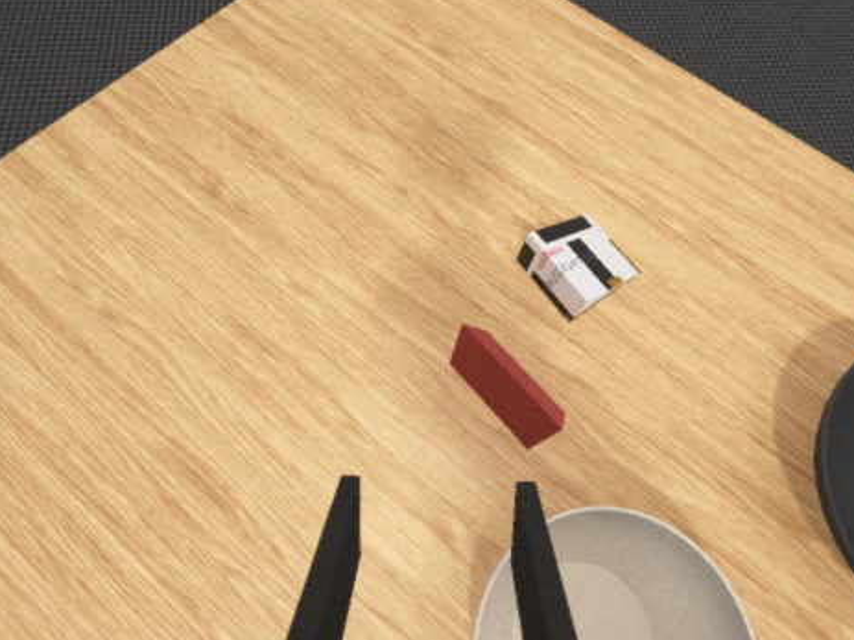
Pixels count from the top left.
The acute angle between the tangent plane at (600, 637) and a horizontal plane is 0°.
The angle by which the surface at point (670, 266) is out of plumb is 90°.
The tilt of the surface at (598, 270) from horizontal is 29°.
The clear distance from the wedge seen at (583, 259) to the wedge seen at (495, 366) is 4.8 cm.
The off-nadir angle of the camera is 21°.
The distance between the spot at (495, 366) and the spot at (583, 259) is 12.4 cm.
